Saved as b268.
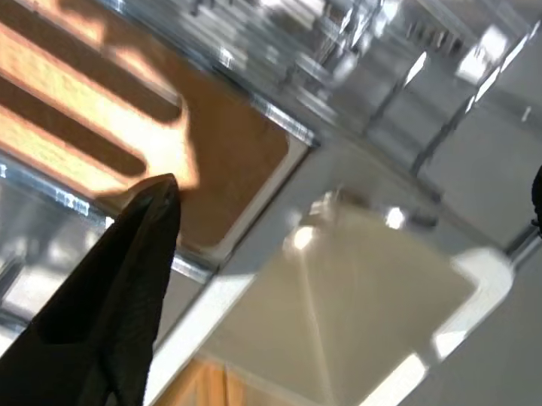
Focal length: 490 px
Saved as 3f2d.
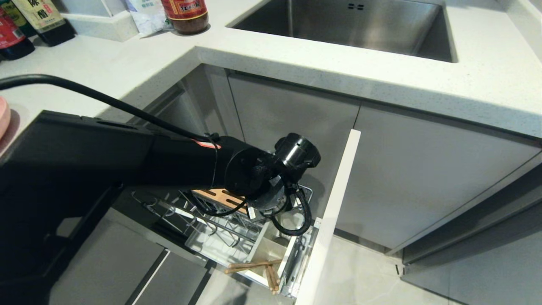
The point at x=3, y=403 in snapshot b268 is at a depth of 2.6 in.
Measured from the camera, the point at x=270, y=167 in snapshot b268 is 5.1 in away.
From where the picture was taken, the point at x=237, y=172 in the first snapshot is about 5.1 in away.
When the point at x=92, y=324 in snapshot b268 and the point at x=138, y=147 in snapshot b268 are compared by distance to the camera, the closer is the point at x=92, y=324 in snapshot b268.
